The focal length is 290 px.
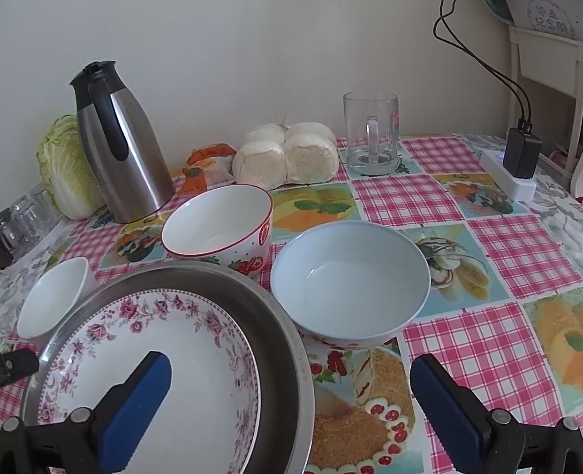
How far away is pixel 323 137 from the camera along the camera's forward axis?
0.386 metres

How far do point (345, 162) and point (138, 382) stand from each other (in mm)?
450

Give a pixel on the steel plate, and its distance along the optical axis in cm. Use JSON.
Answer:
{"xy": [283, 361], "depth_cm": 14.9}

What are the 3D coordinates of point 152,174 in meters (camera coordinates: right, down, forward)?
(-0.226, -0.108, 0.429)

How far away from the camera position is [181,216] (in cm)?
29.4

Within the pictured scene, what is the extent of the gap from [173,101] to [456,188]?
0.540m

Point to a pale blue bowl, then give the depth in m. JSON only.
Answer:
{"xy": [351, 279], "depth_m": 0.229}

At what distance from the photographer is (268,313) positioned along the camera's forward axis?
0.574ft

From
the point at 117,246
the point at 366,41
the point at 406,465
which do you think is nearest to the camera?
the point at 406,465

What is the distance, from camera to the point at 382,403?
169mm

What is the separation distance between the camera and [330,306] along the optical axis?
0.214 m

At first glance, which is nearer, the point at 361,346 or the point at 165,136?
the point at 361,346

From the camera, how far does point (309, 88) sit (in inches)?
20.54

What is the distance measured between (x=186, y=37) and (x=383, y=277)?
55.0cm

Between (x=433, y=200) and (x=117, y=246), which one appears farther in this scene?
(x=117, y=246)

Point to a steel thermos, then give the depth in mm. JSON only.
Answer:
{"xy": [121, 141], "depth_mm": 327}

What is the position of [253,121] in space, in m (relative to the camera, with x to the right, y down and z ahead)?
(-0.077, -0.240, 0.558)

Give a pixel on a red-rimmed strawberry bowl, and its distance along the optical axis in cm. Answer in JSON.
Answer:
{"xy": [220, 225], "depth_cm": 31.4}

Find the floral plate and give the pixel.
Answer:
(170, 352)

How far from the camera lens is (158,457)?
5.09 inches

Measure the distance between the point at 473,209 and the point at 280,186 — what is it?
0.272 meters

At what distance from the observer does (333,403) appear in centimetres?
17.6
